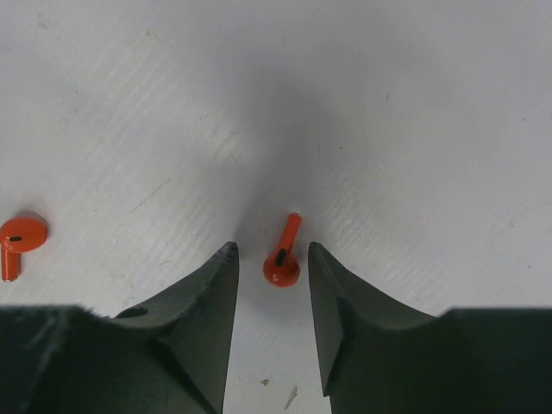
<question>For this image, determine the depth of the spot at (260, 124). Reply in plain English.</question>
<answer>Close to 141 mm.</answer>
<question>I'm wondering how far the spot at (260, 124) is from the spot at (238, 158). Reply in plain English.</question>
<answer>Approximately 17 mm.</answer>
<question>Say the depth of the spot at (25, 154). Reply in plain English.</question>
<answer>Roughly 141 mm.</answer>
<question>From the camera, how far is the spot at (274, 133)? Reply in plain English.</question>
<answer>The depth is 142 mm.</answer>
